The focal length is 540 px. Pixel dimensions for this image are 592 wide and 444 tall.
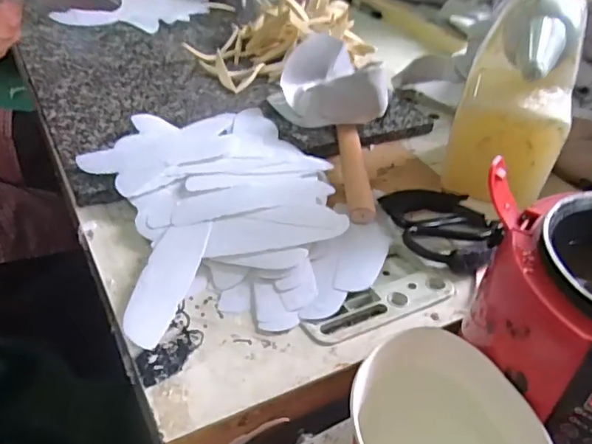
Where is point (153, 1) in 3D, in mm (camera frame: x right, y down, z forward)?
(-258, -399, 970)

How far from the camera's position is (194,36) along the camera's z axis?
2.871 ft

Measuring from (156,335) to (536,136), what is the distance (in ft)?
1.32

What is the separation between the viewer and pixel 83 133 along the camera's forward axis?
60.6cm

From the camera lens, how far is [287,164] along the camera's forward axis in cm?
58.2

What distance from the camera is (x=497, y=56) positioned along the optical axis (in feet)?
1.89

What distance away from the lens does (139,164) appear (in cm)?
54.1

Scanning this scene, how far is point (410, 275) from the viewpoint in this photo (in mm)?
491

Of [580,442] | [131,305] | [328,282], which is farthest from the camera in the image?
[328,282]

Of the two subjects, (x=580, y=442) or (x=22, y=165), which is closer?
(x=580, y=442)

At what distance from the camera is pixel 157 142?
574mm

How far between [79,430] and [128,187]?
82.6 centimetres

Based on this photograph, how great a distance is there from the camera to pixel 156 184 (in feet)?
1.73

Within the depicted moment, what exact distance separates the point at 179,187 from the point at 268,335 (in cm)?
18.7

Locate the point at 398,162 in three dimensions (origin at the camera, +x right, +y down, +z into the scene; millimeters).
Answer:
(123, -71, 645)

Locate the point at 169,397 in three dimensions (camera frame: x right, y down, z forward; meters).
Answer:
(-0.088, 0.122, 0.372)

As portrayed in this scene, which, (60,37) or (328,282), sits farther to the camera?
(60,37)

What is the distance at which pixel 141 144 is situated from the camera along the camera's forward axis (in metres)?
0.57

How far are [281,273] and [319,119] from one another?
25.0 cm

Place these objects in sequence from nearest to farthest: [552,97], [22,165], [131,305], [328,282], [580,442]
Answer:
[580,442], [131,305], [328,282], [552,97], [22,165]

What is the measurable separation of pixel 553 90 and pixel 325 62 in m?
0.26

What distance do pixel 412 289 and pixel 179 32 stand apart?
24.41 inches
